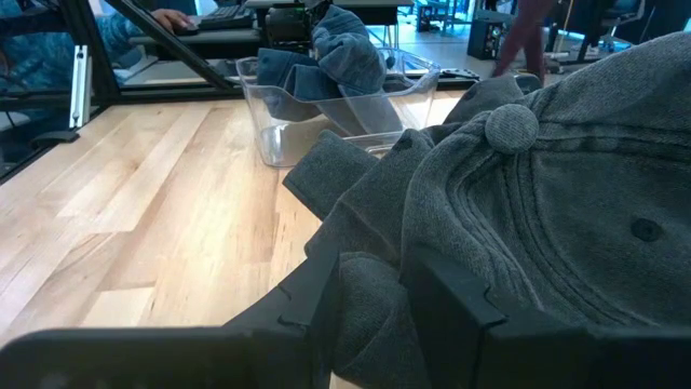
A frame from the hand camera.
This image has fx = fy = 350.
Please compute the straight-line distance between the point at x=153, y=160 and the point at x=560, y=268.
a: 49cm
b: 22cm
a
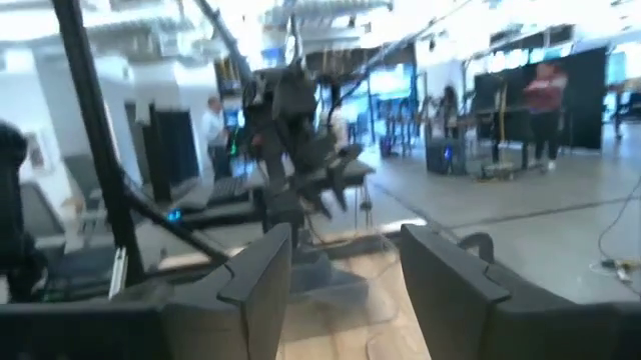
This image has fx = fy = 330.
Please compute the straight-line distance between the point at x=618, y=246 and the point at x=619, y=154.
a: 677cm
b: 357cm
b
